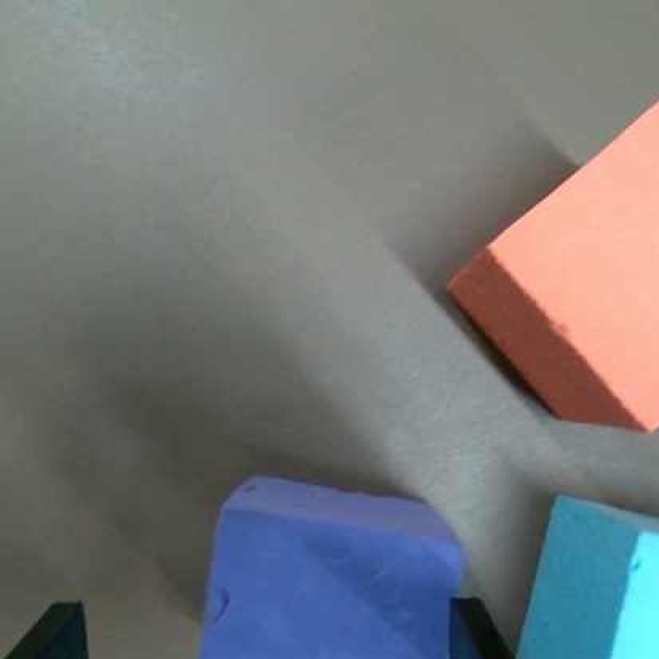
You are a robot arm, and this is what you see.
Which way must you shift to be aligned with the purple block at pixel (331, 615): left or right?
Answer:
right
